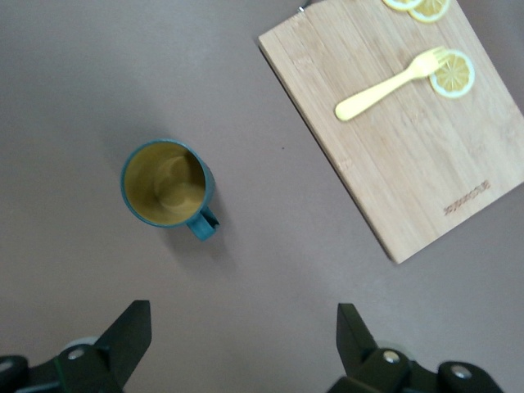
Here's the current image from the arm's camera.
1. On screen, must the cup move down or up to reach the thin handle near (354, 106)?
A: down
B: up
B
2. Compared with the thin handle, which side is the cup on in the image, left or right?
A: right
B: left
B
